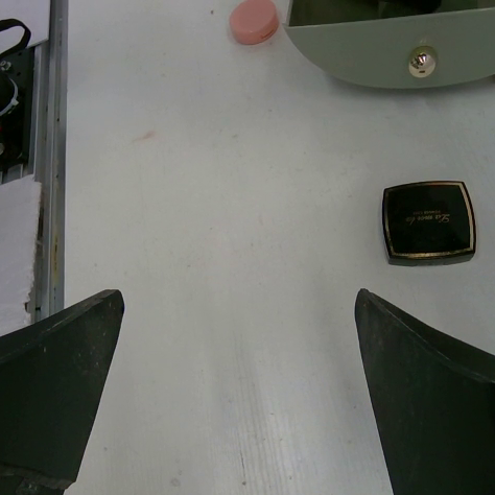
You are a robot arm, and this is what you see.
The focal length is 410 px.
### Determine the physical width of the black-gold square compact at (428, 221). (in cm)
Close to 6.6cm.

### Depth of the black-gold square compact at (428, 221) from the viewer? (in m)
The black-gold square compact at (428, 221) sits about 0.315m away.

